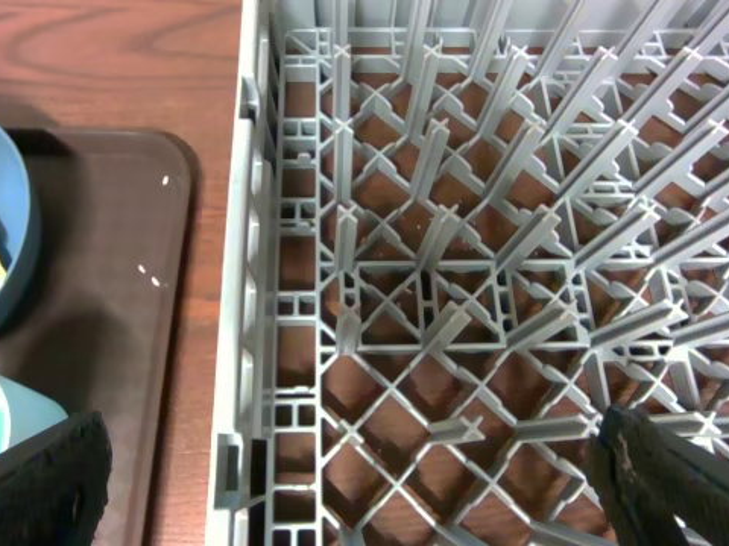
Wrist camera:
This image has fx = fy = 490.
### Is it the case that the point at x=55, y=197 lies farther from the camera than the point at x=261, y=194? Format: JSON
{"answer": true}

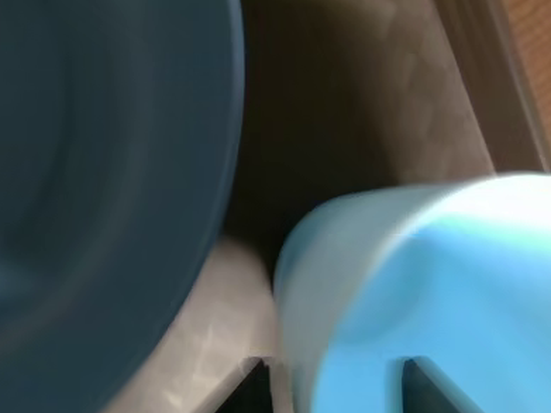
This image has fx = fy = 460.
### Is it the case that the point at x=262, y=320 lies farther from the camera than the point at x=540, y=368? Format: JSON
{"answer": true}

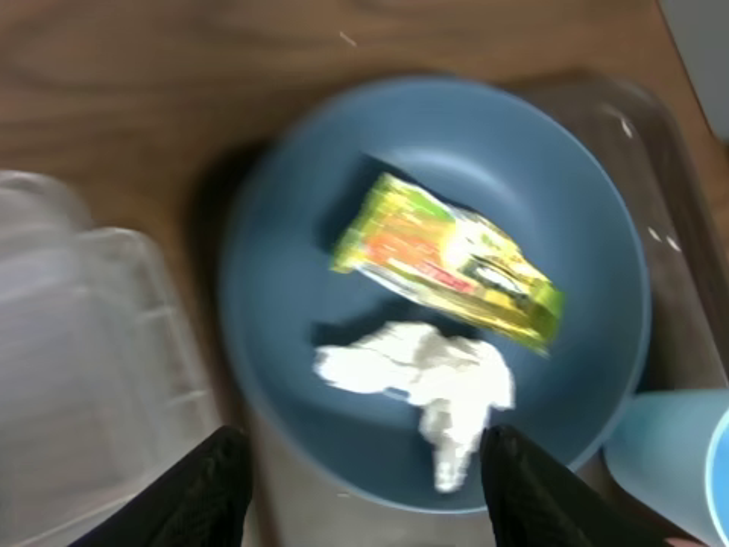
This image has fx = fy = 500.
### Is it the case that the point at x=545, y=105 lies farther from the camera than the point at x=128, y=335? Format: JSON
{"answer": true}

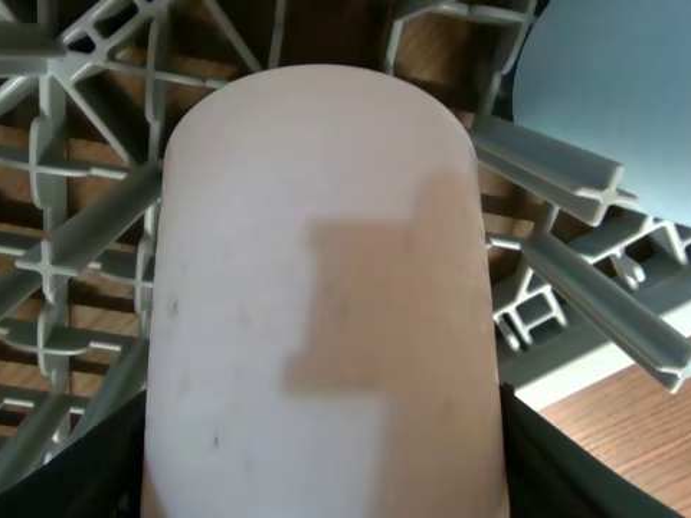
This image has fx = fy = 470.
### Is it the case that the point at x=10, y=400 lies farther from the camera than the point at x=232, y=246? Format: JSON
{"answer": true}

